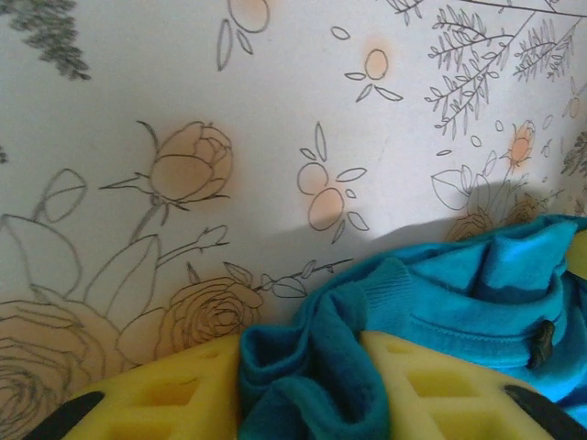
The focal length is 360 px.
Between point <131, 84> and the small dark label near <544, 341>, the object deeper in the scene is the small dark label near <544, 341>.
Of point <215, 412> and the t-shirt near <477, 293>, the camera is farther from the t-shirt near <477, 293>.
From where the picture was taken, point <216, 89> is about 7.6 cm away.
